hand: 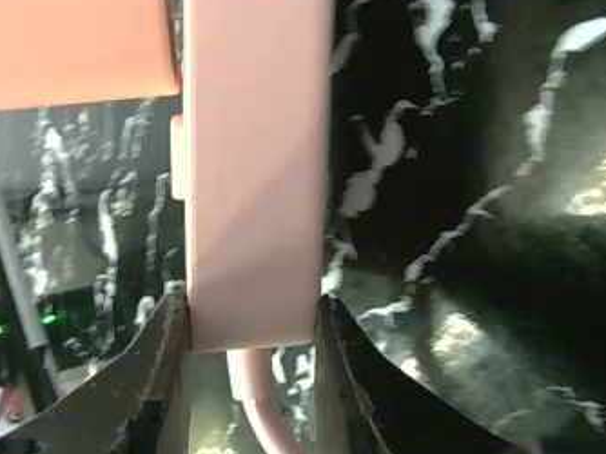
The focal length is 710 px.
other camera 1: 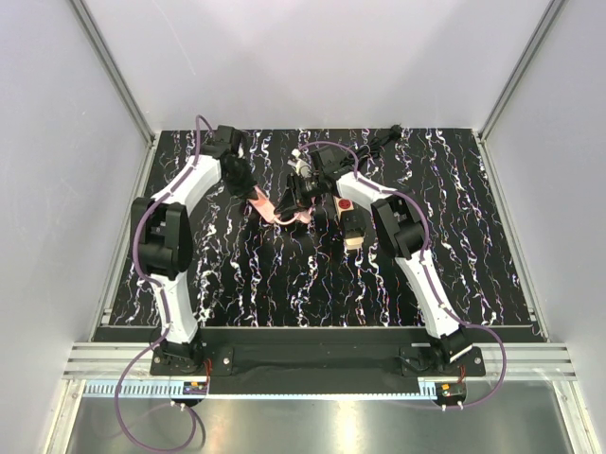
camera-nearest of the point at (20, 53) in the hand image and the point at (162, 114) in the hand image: the point at (20, 53) in the hand image
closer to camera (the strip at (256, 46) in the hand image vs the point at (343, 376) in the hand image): the point at (343, 376) in the hand image
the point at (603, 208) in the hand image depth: 115 millimeters
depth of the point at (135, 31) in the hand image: 126 millimeters
